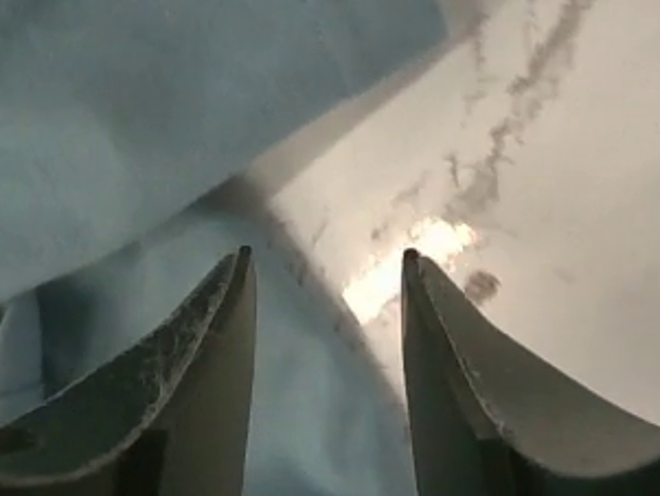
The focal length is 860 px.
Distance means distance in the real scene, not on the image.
Now find how far the spot at pixel (433, 38) is from the spot at pixel (237, 161). Roughly is fine.
=> About 0.05 metres.
In this photo, does the spot at pixel (433, 38) lie less than 0.4 metres from the point the shot was taken from? Reply YES or NO.
=> YES.
Determine whether the spot at pixel (237, 161) is positioned farther from the camera than the spot at pixel (29, 420). Reply YES or NO.
=> YES.
How far back from the lens is the spot at pixel (44, 464)? Roughly is fine.
=> About 0.07 metres.
